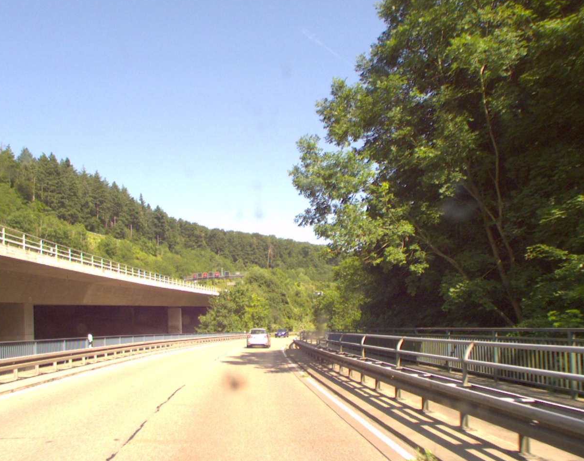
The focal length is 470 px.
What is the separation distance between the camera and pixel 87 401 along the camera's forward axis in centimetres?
867

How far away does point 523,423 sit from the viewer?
16.0ft

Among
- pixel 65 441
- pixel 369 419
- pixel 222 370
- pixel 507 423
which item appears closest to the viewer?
pixel 507 423

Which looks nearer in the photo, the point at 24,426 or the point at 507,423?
the point at 507,423

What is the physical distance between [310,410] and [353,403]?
91cm

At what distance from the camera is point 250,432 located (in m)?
6.30

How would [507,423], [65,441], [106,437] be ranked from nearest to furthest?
1. [507,423]
2. [65,441]
3. [106,437]

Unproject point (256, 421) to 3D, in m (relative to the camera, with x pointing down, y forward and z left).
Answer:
(3.05, 7.20, 0.57)

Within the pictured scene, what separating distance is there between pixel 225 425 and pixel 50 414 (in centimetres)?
324

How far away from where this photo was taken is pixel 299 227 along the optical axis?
16170 millimetres

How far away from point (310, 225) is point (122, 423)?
10.1 metres

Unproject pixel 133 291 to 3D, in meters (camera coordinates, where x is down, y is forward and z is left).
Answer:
(8.01, 61.86, 21.94)

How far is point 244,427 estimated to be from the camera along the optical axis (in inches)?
262

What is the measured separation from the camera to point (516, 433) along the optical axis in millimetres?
4574

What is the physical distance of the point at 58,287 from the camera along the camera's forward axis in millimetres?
40682

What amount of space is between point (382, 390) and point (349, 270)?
23.0 meters

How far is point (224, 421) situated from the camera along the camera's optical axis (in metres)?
6.96

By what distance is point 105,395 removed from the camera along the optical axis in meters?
9.46

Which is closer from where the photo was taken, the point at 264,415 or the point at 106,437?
the point at 106,437

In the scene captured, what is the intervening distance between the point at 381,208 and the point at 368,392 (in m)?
5.46

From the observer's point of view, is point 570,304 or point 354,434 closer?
point 354,434

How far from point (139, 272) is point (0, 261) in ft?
85.2

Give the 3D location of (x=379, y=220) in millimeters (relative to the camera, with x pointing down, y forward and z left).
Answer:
(-250, 16473, -2814)
